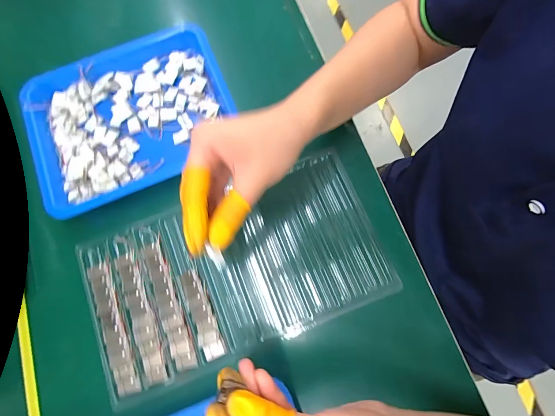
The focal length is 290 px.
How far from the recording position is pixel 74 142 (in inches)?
12.45

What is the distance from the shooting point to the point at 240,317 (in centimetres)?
27.7

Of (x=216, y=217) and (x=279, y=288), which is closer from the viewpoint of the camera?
(x=216, y=217)

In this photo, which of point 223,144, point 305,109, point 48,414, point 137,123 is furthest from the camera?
point 137,123

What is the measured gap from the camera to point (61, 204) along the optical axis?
294 mm

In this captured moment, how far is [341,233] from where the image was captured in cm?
30.4

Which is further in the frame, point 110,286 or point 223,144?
point 110,286

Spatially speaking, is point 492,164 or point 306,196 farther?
point 306,196

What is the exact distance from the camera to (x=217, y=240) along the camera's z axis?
0.206 meters

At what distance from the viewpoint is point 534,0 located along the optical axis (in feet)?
0.607

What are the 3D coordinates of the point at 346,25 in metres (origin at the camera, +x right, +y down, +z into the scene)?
(0.303, -0.807, 1.262)

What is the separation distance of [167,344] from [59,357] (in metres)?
0.111

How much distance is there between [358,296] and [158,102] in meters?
0.304

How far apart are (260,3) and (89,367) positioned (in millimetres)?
468

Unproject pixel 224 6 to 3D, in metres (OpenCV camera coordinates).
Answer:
(-0.072, -0.276, 0.391)

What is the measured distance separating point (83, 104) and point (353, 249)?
0.346m

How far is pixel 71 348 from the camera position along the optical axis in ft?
0.942

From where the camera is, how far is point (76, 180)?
0.999 ft

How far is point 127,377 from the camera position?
0.264 m

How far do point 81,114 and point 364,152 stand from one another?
0.325m

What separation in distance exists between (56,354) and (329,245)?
291mm

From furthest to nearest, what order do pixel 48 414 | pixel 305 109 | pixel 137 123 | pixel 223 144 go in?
pixel 137 123, pixel 48 414, pixel 305 109, pixel 223 144

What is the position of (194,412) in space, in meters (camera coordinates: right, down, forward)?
(-0.071, 0.174, 0.243)
